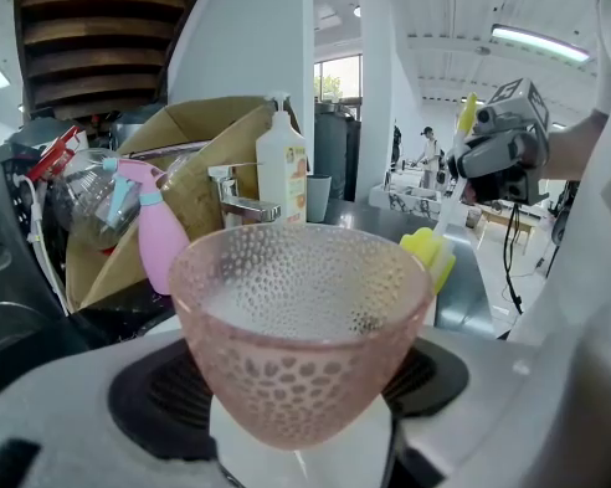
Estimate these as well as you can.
How far do you reckon pixel (x=412, y=185) is from pixel (x=147, y=319)? [metres]
1.775 meters.
Would pixel (x=272, y=287) be more than 0.04 meters from the camera in this shot?
Yes.
Tell me how far into the scene pixel (x=412, y=185) sits, measured from the camera. [metres]
1.439 meters.
